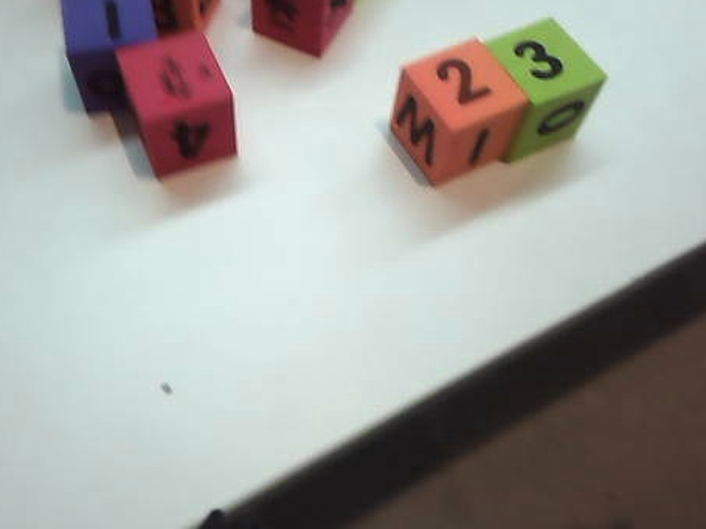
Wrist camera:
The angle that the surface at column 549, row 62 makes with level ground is 1 deg.
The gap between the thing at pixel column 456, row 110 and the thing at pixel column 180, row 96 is 9.0 centimeters.
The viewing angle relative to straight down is 29 deg.
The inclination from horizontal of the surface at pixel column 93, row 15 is 1 deg.
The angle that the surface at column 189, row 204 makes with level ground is 0 deg.
